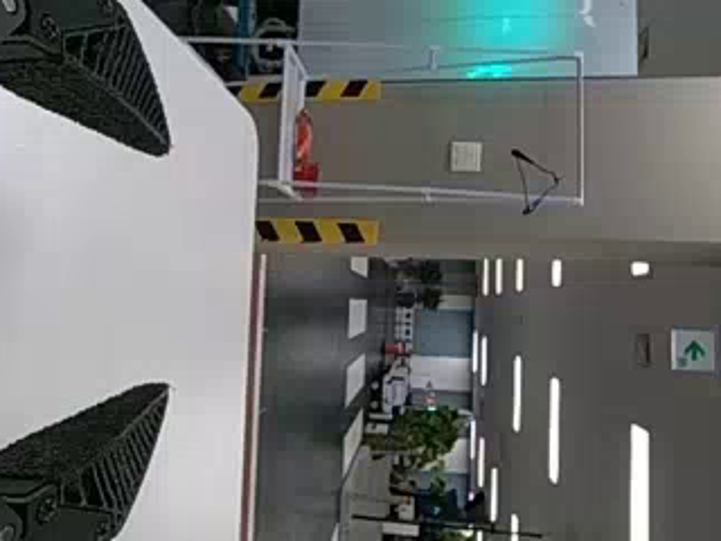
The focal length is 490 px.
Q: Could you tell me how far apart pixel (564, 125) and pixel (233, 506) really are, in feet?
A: approx. 6.5 ft
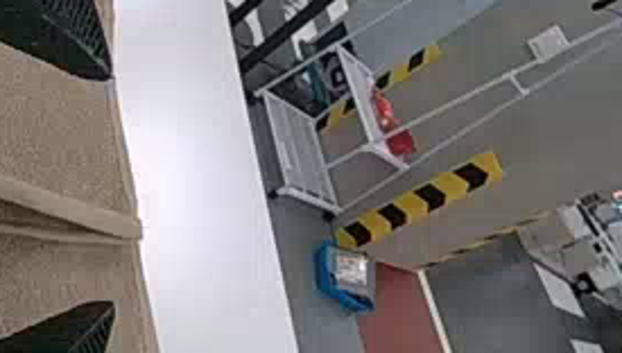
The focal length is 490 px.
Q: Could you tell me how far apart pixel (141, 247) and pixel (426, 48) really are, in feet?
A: approx. 7.1 ft
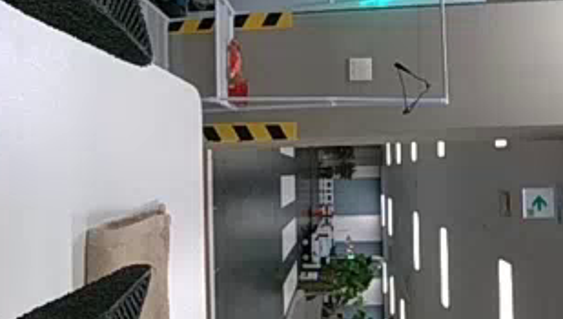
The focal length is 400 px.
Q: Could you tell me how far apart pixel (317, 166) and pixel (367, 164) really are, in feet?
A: approx. 3.6 ft
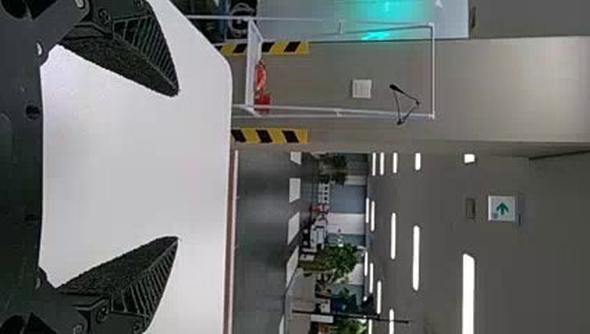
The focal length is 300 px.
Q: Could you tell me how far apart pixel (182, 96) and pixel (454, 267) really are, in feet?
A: approx. 15.7 ft
